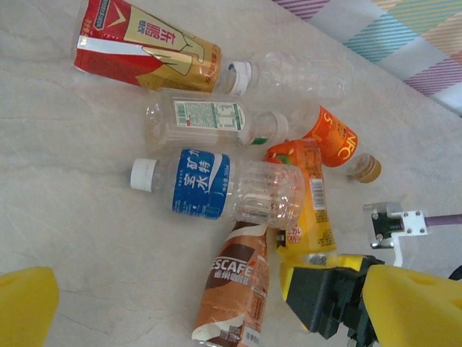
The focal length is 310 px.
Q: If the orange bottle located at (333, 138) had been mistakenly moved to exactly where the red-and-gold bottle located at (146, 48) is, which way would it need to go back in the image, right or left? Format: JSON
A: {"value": "right"}
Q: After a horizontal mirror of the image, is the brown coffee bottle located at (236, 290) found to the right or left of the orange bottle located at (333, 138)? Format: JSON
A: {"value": "right"}
